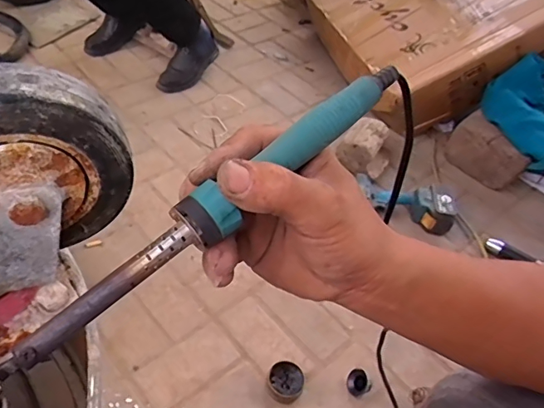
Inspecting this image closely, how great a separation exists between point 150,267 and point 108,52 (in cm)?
150.2

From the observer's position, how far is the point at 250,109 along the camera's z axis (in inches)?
54.96

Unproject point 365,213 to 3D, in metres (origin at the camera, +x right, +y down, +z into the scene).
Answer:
(0.048, 0.005, 0.255)

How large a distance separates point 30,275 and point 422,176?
1.180 m

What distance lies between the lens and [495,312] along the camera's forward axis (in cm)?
31.2

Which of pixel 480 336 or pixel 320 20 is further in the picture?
pixel 320 20

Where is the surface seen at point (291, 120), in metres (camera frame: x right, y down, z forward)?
(0.049, -0.249, 1.409)

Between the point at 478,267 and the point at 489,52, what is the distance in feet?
3.612

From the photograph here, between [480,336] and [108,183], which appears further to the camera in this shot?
[480,336]

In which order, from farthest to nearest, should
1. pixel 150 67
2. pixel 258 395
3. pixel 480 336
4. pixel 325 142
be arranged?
pixel 150 67
pixel 258 395
pixel 480 336
pixel 325 142

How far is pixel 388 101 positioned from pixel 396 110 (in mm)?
39

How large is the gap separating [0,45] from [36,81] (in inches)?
60.61

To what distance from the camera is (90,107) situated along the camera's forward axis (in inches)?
7.30

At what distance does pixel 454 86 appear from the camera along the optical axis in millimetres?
1268

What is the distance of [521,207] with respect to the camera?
4.238ft

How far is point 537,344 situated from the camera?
0.325 metres

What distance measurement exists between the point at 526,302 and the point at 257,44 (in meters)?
1.497

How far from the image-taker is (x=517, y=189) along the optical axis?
52.15 inches

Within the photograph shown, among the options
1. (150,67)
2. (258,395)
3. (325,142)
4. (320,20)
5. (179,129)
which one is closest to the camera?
(325,142)

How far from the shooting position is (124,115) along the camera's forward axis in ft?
4.144

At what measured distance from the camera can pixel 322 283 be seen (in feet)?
0.871

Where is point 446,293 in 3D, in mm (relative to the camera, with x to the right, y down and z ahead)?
(103, 55, 298)

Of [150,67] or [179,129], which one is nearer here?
[179,129]
